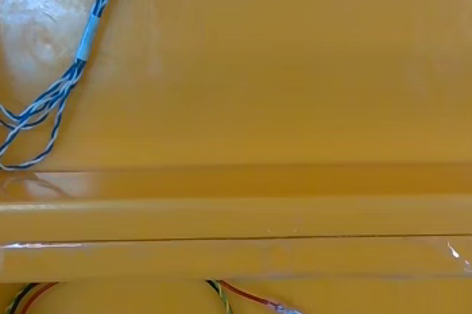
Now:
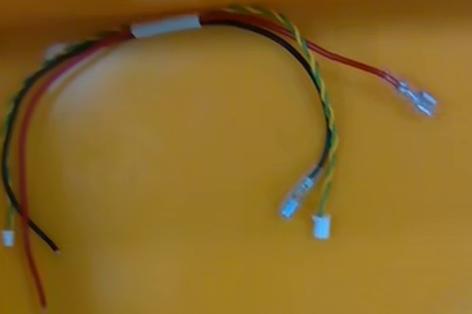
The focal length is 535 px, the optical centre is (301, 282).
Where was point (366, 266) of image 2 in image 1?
out of view
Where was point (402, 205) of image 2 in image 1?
out of view
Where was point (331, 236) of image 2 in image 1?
out of view
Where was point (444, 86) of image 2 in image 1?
[308, 305]
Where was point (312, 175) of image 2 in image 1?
out of view
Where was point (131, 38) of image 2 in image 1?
hidden
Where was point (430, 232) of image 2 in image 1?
out of view
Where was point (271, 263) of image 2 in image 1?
out of view
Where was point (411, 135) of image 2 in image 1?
out of view
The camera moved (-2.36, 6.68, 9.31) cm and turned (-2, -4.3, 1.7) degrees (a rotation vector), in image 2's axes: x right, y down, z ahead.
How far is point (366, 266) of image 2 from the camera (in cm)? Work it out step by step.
In image 1: out of view, so can't triangulate
Depth by eye ≈ 19.9 cm
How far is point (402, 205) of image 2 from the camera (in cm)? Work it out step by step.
In image 1: out of view, so can't triangulate
Depth by eye ≈ 19.1 cm
